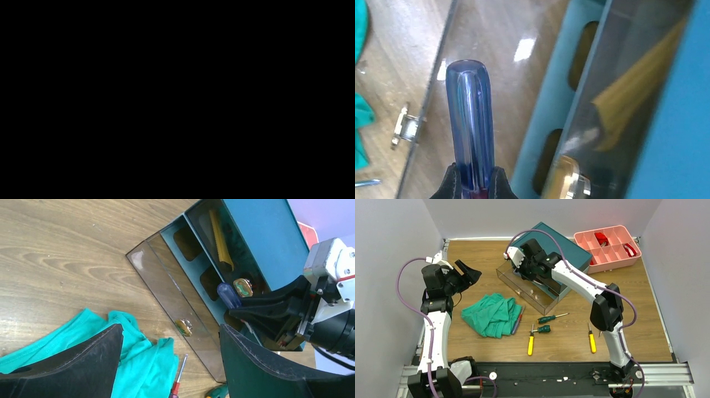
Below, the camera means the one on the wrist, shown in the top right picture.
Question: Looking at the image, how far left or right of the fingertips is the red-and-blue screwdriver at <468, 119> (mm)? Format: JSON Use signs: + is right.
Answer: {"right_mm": -4}

